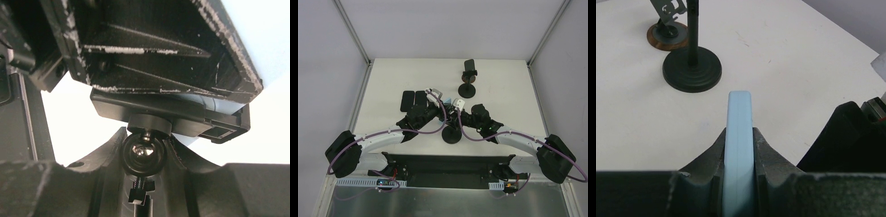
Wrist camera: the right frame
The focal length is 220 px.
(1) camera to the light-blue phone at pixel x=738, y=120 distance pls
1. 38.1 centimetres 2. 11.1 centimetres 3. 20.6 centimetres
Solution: 2
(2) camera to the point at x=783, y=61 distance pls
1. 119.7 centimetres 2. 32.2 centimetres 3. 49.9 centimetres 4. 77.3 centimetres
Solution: 3
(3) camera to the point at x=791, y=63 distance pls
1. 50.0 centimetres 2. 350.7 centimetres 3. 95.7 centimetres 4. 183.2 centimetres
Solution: 1
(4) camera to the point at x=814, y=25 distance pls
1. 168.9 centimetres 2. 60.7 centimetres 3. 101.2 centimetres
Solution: 2
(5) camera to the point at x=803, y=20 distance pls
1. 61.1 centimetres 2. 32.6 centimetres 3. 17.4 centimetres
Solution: 1
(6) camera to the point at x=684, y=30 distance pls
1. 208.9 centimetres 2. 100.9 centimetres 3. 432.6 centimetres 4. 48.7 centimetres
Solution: 4
